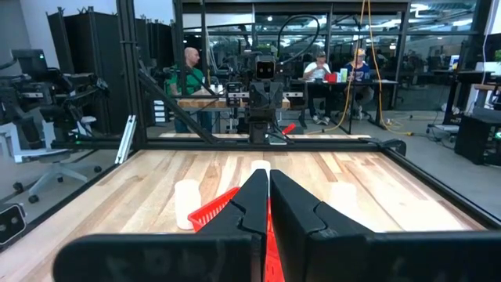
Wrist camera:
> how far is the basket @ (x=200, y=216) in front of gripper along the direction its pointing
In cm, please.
approximately 19.9 cm
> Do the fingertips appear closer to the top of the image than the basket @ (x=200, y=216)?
yes
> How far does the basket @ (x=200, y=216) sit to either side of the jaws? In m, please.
0.079 m left
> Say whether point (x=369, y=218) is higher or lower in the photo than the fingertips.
lower
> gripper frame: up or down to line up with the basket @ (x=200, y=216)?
down
